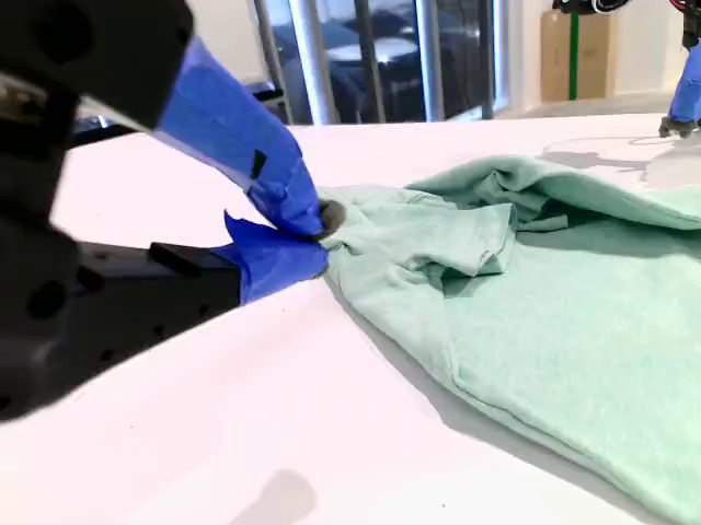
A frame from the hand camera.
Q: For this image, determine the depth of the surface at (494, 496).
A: 14cm
